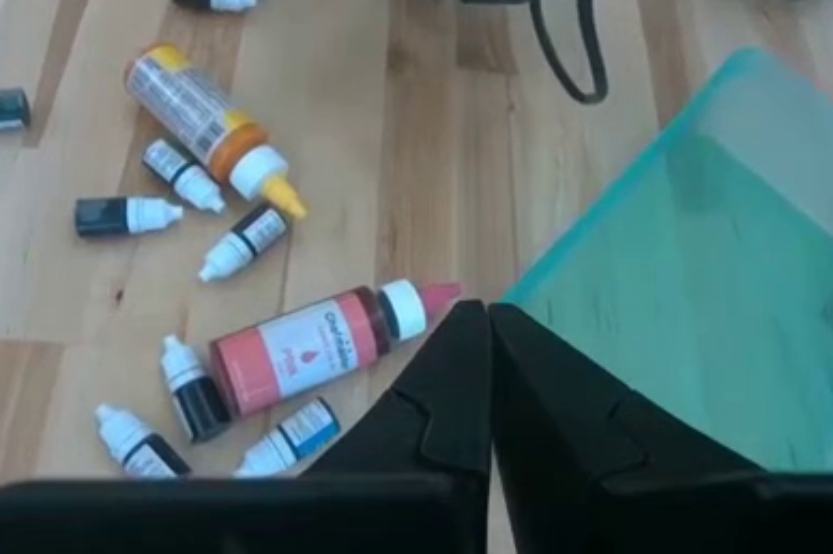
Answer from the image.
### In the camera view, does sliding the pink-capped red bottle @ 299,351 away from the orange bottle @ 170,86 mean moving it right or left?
right

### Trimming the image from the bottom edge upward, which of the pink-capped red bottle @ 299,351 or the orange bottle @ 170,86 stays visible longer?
the orange bottle

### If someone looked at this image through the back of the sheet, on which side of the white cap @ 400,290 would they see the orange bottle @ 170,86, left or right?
right

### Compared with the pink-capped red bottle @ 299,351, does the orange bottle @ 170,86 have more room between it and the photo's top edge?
no

